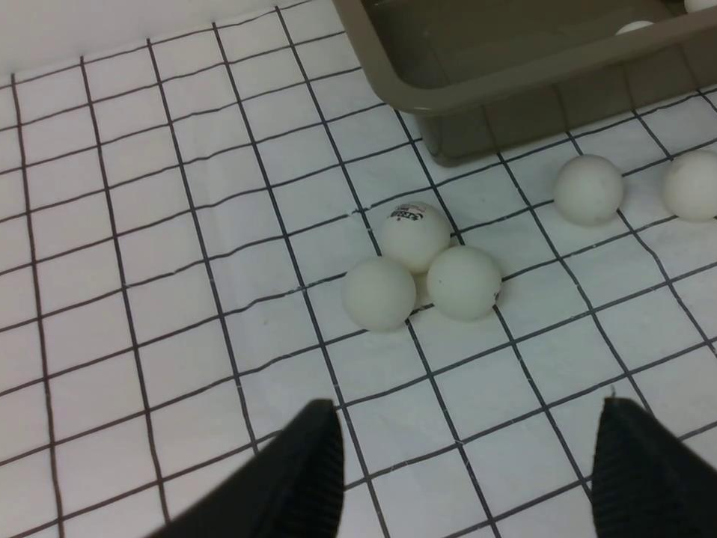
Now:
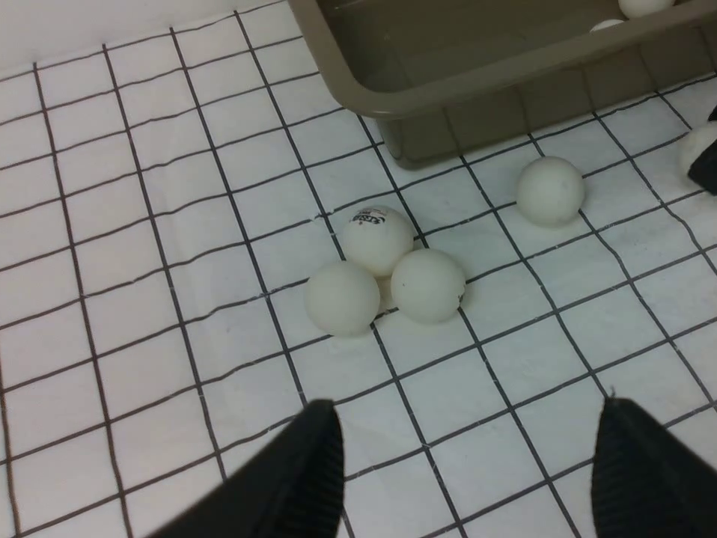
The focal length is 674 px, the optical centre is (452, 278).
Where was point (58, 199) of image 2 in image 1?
[102, 190]
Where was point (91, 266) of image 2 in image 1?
[133, 257]
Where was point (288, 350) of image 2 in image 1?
[324, 344]
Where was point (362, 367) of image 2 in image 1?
[397, 362]
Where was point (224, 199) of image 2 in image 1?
[264, 193]
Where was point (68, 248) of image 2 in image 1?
[111, 239]
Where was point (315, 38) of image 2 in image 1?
[357, 33]
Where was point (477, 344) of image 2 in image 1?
[511, 342]
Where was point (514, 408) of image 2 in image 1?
[548, 408]
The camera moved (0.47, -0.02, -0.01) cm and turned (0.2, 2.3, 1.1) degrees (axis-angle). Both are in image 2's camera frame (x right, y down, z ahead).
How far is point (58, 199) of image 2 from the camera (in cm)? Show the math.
Match in image 1: (102, 190)
Lens distortion: small
With the camera's turn undone = (102, 190) rotated by (-0.2, -2.3, -1.1) degrees = (65, 198)
Parallax in x = 65 - 58 = 7 px, too small to triangulate
Depth: about 41.6 cm
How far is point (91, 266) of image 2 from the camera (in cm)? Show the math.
Match in image 1: (133, 257)
Lens distortion: small
With the camera's turn undone = (133, 257) rotated by (-0.2, -2.3, -1.1) degrees = (99, 265)
Parallax in x = 99 - 91 = 8 px, too small to triangulate
Depth: about 39.0 cm
